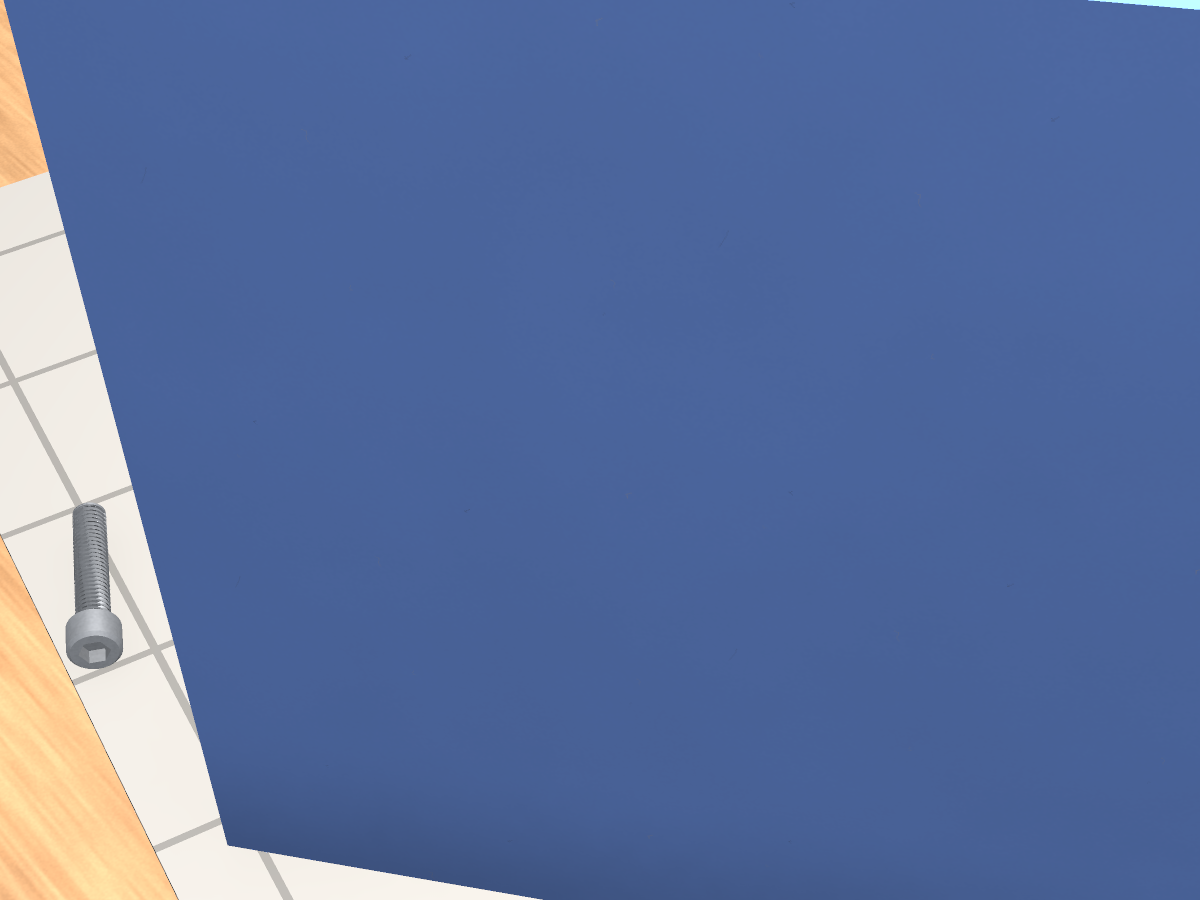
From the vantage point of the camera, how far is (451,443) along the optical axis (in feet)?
1.276

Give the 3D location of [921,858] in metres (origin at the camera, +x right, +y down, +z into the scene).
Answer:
(0.059, 0.075, 0.435)

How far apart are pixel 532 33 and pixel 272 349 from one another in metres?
0.082

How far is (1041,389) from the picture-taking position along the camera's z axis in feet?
1.150

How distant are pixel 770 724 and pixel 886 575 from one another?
4.7 centimetres

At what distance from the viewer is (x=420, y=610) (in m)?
0.420

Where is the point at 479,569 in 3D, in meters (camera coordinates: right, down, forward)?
(-0.021, 0.021, 0.409)

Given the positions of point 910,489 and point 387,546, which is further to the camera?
point 387,546

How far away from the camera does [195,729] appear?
0.511m

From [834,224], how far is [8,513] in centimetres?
28.9

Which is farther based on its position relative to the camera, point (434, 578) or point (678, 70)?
point (434, 578)

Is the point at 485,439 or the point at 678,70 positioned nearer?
the point at 678,70

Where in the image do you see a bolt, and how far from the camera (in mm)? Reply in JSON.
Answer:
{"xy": [92, 594], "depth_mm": 529}

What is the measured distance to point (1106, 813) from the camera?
1.356 feet

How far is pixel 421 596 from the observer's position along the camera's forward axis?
1.371ft

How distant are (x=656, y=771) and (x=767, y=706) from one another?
1.23 inches

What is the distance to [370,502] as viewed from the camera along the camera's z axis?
40.4 centimetres

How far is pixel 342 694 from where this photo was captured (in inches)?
17.44
